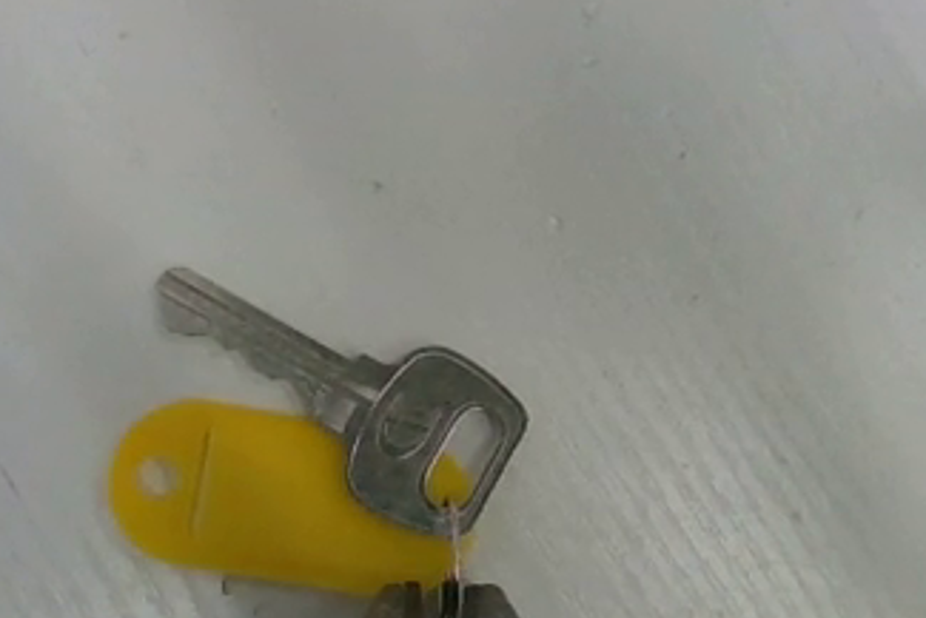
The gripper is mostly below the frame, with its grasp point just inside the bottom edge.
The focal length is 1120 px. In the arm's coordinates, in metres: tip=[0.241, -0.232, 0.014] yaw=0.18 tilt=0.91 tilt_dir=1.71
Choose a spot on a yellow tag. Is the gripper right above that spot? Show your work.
Yellow tag: pixel (220, 488)
Going straight down, the gripper lands at: (438, 608)
Error right in the picture ≈ -0.029 m
Error up in the picture ≈ 0.016 m
Picture right, in the arm's axes = (cos(yaw), sin(yaw)) = (cos(0.18), sin(0.18)) = (0.984, 0.179)
Picture up, in the arm's axes = (-sin(yaw), cos(yaw)) = (-0.179, 0.984)
Move = error right × picture right + error up × picture up = -0.029 × (0.984, 0.179) + 0.016 × (-0.179, 0.984) = (-0.031, 0.011) m
Goal = tip + move = (0.241, -0.232) + (-0.031, 0.011) = (0.210, -0.221) m
Distance to move = √((-0.031)² + 0.011²) = 0.033 m
Lined up (within 0.02 m)? 0.033 ≥ 0.02, so no
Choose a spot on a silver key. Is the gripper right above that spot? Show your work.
Silver key: pixel (397, 411)
Going straight down, the gripper lands at: (438, 608)
Error right in the picture ≈ -0.005 m
Error up in the picture ≈ 0.026 m
Picture right, in the arm's axes = (cos(yaw), sin(yaw)) = (cos(0.18), sin(0.18)) = (0.984, 0.179)
Picture up, in the arm's axes = (-sin(yaw), cos(yaw)) = (-0.179, 0.984)
Move = error right × picture right + error up × picture up = -0.005 × (0.984, 0.179) + 0.026 × (-0.179, 0.984) = (-0.010, 0.025) m
Goal = tip + move = (0.241, -0.232) + (-0.010, 0.025) = (0.231, -0.207) m
Distance to move = √((-0.010)² + 0.025²) = 0.027 m
Lined up (within 0.02 m)? 0.027 ≥ 0.02, so no
